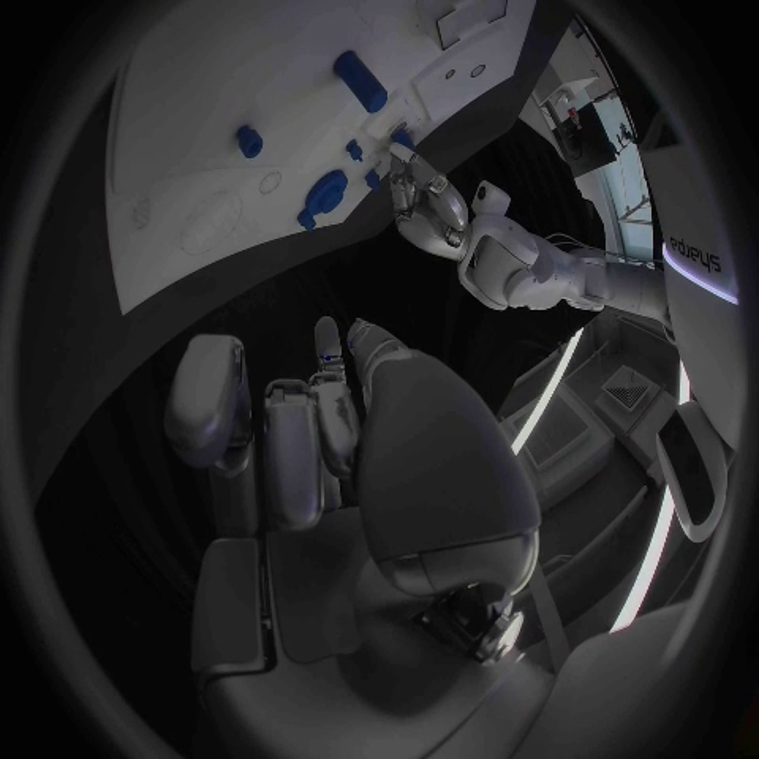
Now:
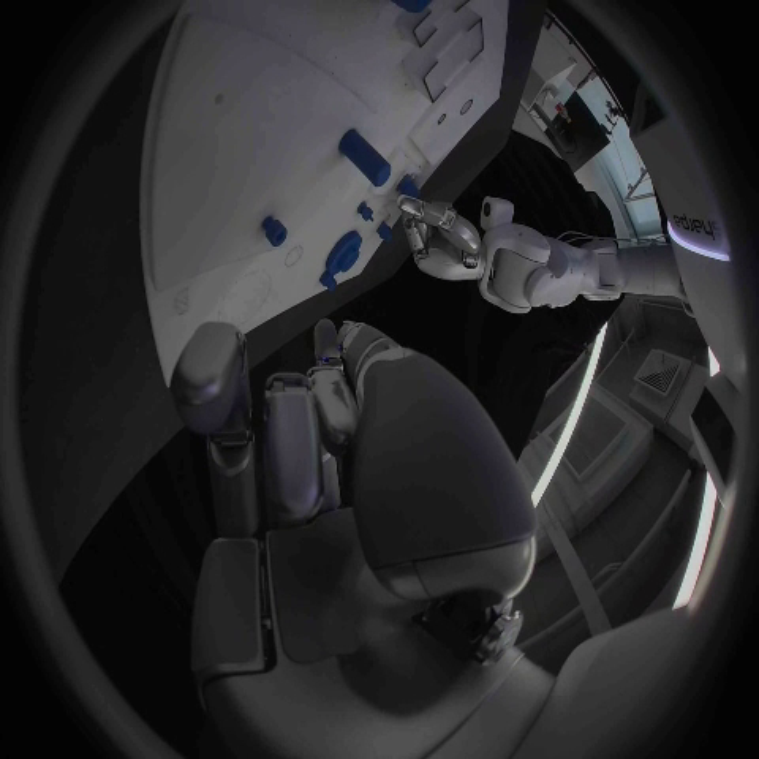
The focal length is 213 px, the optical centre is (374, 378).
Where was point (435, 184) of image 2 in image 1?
[432, 146]
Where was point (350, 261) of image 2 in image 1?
[332, 203]
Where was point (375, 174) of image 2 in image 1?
[369, 98]
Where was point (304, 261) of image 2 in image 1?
[282, 192]
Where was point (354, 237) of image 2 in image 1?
[340, 177]
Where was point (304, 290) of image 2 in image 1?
[279, 225]
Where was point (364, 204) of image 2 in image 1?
[354, 143]
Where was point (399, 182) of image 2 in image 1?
[395, 129]
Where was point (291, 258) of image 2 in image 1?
[267, 184]
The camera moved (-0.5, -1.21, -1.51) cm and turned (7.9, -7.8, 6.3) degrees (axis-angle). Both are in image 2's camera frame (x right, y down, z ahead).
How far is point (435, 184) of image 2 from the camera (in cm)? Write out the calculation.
Match in image 1: (432, 146)
Lens distortion: too large to triangulate
Depth by eye ≈ 36.2 cm
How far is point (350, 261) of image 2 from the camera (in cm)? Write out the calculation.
Match in image 1: (332, 203)
Lens distortion: too large to triangulate
Depth by eye ≈ 29.3 cm
